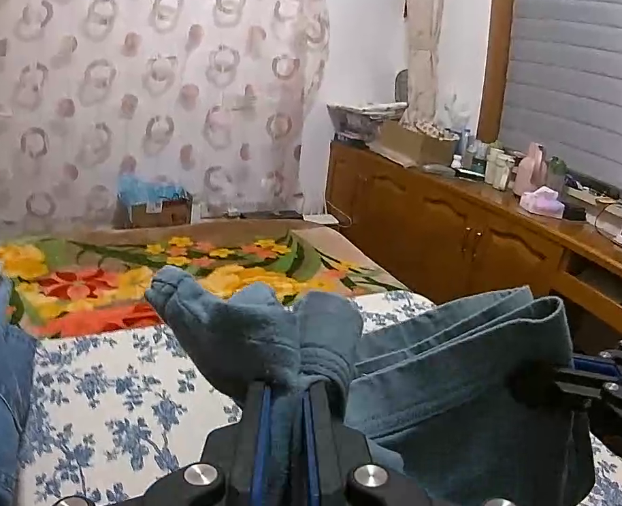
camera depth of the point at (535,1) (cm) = 160.8
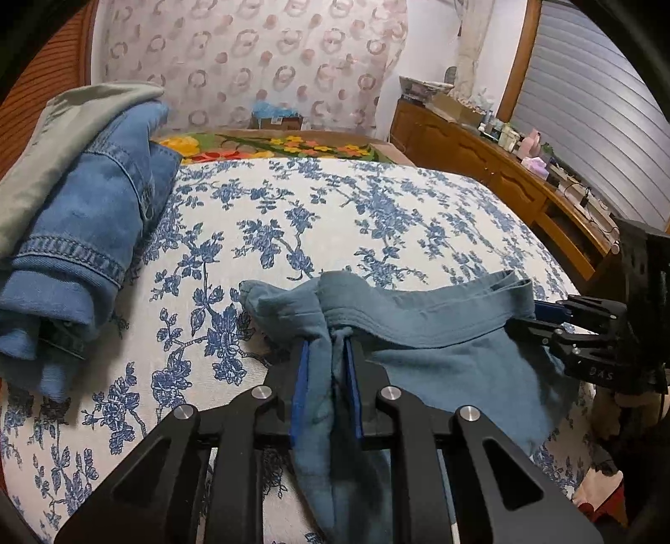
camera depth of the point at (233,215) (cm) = 21.7
